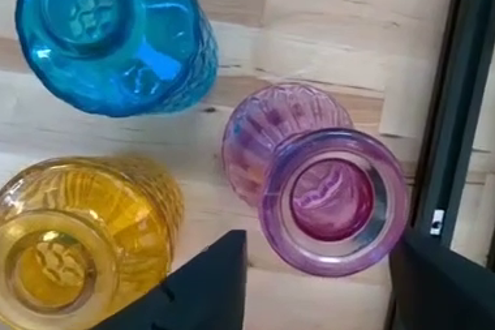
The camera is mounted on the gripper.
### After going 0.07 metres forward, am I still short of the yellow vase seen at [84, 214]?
No

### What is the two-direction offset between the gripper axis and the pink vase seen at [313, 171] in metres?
0.002 left, then 0.021 up

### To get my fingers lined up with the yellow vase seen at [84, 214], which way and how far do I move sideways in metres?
0.079 left

